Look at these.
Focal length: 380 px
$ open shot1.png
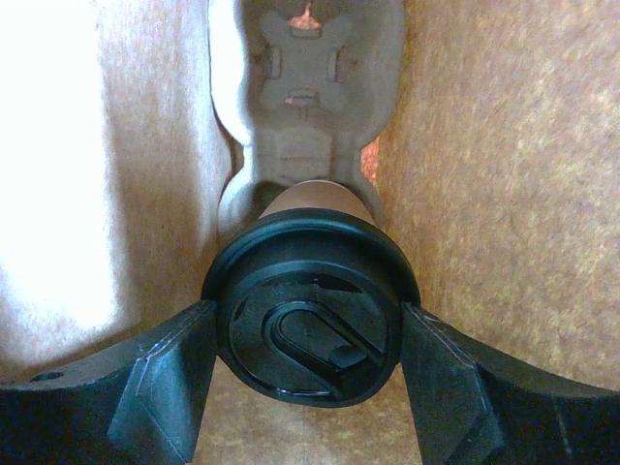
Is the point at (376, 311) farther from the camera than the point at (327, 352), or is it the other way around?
The point at (327, 352) is further.
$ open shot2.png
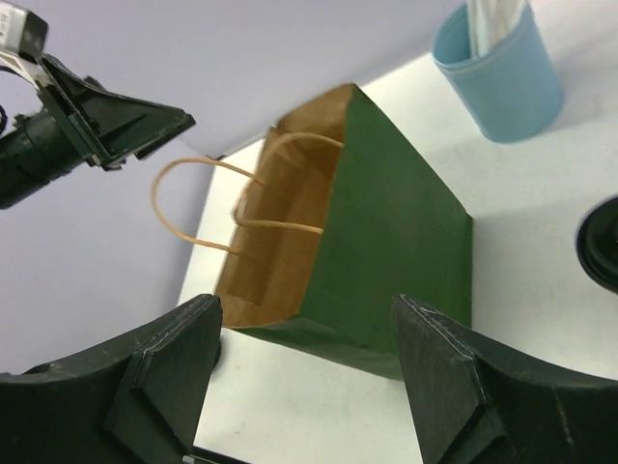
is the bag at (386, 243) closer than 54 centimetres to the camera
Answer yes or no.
yes
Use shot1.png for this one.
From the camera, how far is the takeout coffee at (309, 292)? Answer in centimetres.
12.3 centimetres or so.
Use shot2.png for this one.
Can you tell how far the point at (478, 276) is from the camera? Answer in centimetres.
Roughly 44.9 centimetres from the viewpoint.
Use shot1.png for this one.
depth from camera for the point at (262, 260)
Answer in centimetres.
Roughly 12.1 centimetres.
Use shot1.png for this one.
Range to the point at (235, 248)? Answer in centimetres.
The camera is 13.0 centimetres from the point at (235, 248).
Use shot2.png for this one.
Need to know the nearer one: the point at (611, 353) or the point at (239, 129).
The point at (611, 353) sits closer.
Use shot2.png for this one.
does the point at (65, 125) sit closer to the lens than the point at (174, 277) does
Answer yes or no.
yes
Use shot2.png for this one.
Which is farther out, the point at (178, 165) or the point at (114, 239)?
Probably the point at (178, 165).
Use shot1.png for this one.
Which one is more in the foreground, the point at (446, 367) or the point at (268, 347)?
The closer one is the point at (446, 367).
